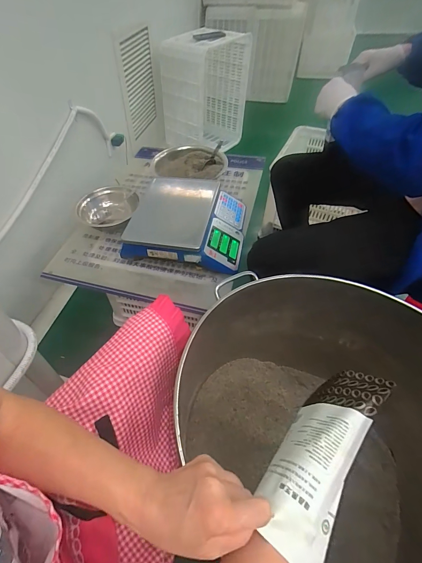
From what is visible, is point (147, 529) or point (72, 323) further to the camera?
point (72, 323)

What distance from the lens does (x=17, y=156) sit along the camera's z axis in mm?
741

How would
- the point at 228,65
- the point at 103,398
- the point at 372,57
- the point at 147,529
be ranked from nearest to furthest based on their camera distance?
the point at 147,529 → the point at 103,398 → the point at 372,57 → the point at 228,65

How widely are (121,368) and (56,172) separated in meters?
0.98

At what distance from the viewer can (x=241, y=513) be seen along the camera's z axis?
27.1 cm

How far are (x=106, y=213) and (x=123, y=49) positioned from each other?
1.07 metres

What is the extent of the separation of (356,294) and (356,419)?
1.136 ft

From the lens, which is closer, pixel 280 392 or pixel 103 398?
pixel 103 398

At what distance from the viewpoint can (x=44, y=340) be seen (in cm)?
104.3

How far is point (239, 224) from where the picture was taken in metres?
0.92

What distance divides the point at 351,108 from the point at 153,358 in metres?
0.64

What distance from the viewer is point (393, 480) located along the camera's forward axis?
0.80m

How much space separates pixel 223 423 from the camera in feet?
2.58

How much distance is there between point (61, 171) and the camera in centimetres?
114.6

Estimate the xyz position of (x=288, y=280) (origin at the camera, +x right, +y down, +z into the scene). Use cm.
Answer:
(15.3, -0.3, 63.5)

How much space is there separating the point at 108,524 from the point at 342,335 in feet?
1.99

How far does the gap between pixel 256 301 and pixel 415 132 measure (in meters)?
0.39

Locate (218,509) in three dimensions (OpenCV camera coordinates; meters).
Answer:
(0.004, 0.199, 0.270)

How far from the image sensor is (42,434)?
0.31 m

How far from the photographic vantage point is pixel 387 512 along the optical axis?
75.5 cm

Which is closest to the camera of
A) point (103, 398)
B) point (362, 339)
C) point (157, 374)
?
point (103, 398)

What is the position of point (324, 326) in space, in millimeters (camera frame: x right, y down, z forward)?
(264, 106, 756)

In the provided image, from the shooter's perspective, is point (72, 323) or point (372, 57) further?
point (72, 323)
